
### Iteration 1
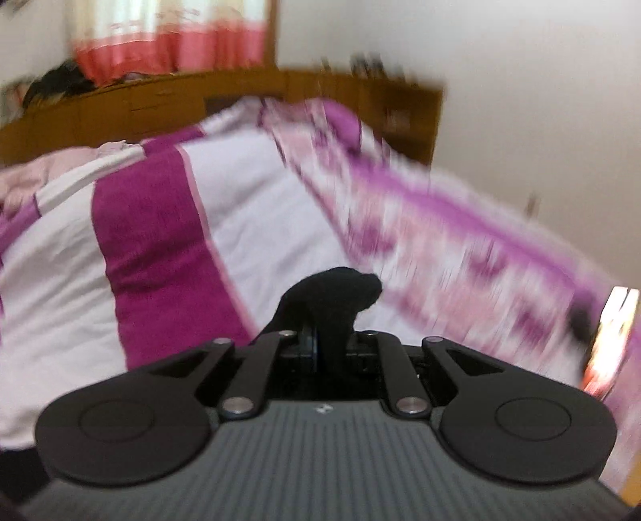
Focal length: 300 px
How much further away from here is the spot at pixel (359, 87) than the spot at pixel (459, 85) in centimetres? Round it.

36 centimeters.

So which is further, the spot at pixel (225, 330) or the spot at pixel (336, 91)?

The spot at pixel (336, 91).

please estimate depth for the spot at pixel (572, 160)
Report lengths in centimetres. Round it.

117 centimeters.

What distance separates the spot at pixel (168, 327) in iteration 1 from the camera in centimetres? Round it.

36 centimeters.


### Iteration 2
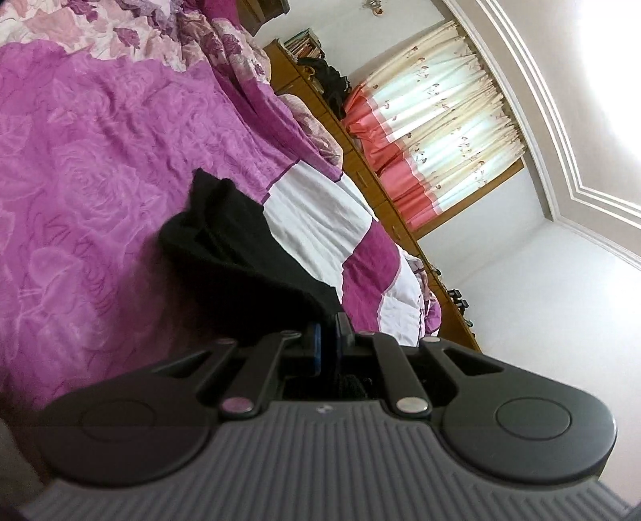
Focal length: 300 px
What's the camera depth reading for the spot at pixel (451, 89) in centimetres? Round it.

255 centimeters.

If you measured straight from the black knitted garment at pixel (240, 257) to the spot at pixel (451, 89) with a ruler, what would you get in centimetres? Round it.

305 centimeters.

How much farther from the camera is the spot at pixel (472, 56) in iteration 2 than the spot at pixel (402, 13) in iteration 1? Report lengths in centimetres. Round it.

60 centimeters.

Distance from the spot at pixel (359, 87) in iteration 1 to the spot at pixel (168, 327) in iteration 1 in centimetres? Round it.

218 centimeters.

